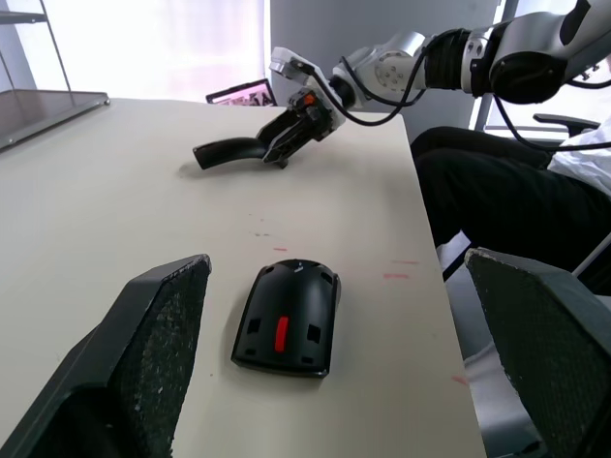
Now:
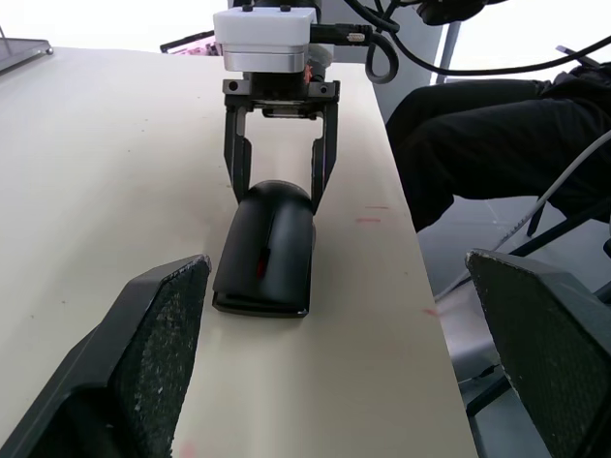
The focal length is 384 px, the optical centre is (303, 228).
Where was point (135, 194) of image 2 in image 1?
[168, 239]
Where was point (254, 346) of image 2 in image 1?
[270, 405]
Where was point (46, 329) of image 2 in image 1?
hidden
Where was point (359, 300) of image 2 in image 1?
[383, 361]
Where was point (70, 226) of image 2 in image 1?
[104, 268]
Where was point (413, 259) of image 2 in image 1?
[442, 320]
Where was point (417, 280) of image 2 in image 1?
[446, 342]
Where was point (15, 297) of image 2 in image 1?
[46, 337]
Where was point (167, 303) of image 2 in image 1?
on the gripper
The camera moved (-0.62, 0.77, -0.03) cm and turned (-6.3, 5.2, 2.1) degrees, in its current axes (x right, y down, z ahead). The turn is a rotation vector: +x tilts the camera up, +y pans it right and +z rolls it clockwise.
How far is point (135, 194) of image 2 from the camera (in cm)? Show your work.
Match in image 1: (168, 239)
Lens distortion: small
Corrected for the turn = (168, 239) rotated by (6.3, -5.2, -2.1) degrees = (127, 202)
Shift in x = 127 - 135 = -8 px, too small to triangulate
Estimated depth ~ 32.8 cm
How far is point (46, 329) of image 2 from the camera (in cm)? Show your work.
Match in image 1: hidden, so can't triangulate
Estimated depth ~ 21.4 cm
